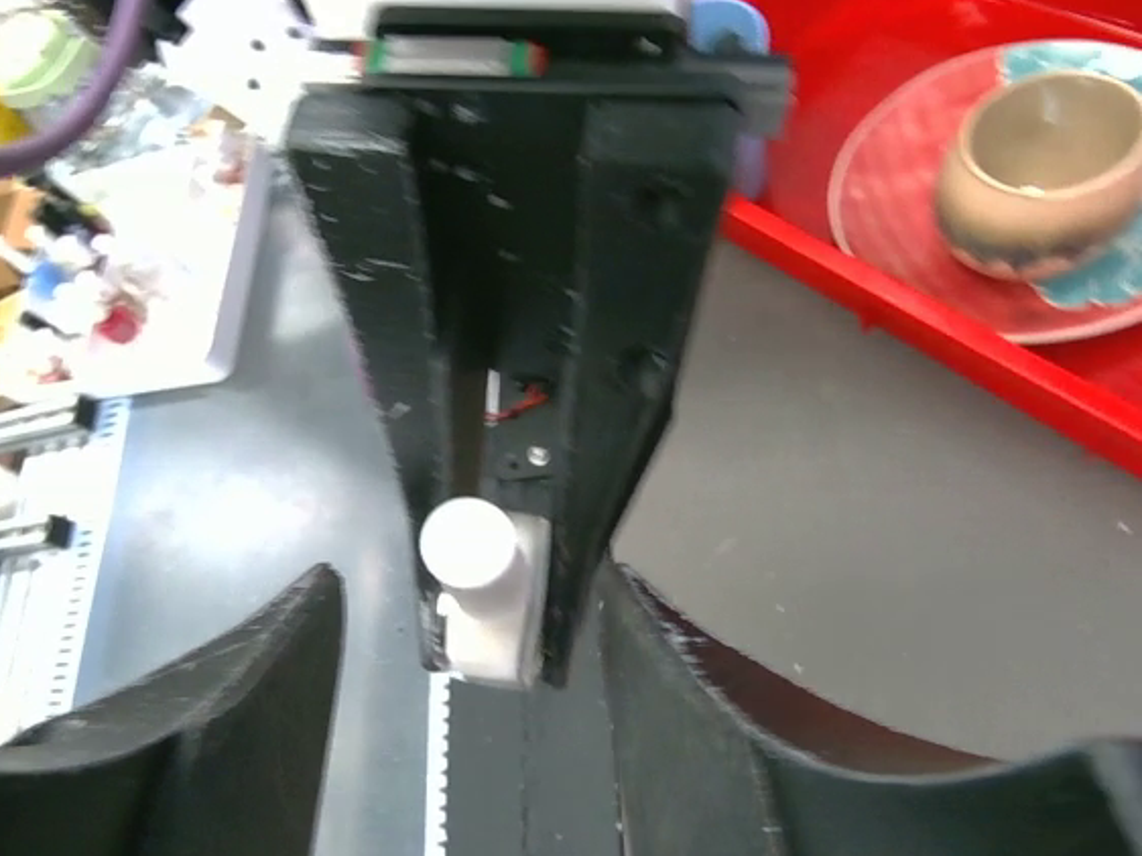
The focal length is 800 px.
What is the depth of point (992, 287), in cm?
47.9
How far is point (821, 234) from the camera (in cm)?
55.0
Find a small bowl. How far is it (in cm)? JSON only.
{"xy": [1017, 141], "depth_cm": 44.4}
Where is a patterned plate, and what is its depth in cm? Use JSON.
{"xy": [886, 165], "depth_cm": 52.6}
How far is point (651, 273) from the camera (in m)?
0.129
